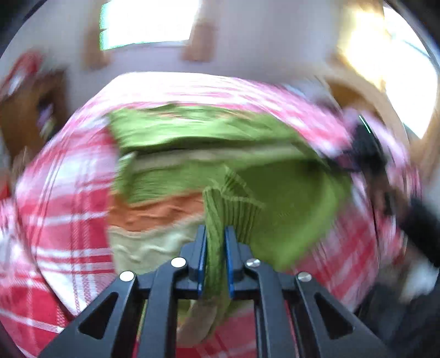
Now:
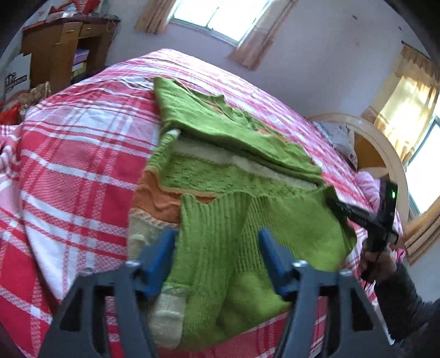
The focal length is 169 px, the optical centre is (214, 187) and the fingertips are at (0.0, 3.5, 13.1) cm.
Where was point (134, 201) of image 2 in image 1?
[108, 222]
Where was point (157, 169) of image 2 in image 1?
[119, 191]
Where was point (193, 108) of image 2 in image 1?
[145, 126]
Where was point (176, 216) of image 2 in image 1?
[146, 224]
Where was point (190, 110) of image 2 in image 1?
[141, 129]
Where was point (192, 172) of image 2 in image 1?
[153, 183]
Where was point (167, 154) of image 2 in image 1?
[127, 176]
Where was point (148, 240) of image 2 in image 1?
[128, 249]
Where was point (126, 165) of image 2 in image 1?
[99, 198]
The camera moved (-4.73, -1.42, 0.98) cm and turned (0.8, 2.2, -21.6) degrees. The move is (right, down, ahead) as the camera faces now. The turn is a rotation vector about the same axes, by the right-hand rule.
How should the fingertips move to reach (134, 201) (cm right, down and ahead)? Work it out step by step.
Match in image 1: (108, 222)
Lens distortion: too large to triangulate
Estimated depth ≈ 11.3 cm
Right of the camera ≈ -5.9 cm
Down from the camera ≈ 1.0 cm
Offset = (right, down, depth) − fingertips = (-5.9, 1.0, 11.3) − (0.0, 3.5, 13.1) = (-5.9, -2.5, -1.8) cm
Would closing now pinch that exact spot? no
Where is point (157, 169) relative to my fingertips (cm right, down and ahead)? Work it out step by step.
Match in image 1: (119, 191)
Lens distortion: too large to triangulate
Estimated depth ≈ 13.2 cm
Right of the camera ≈ -4.7 cm
Down from the camera ≈ -1.5 cm
Offset = (right, down, depth) − fingertips = (-4.7, -1.5, 13.2) − (0.0, 3.5, 13.1) = (-4.7, -5.0, 0.1) cm
Would closing now pinch that exact spot? no
